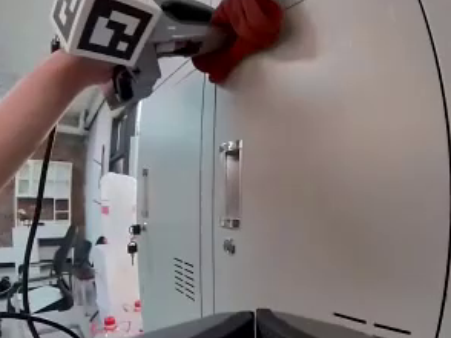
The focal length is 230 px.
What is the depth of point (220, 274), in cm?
29.4
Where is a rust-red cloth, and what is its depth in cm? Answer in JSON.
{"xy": [249, 16], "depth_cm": 21.2}
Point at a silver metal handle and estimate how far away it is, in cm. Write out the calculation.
Location: (229, 149)
Endpoints: (230, 142), (230, 228)
Span in pixels = 228 - 142 = 86 px
True span ≈ 10.6 cm
Distance = focal length * true span / span in pixels = 230 * 10.6 / 86 = 28.3 cm
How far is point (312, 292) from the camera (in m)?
0.201
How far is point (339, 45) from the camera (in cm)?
18.2
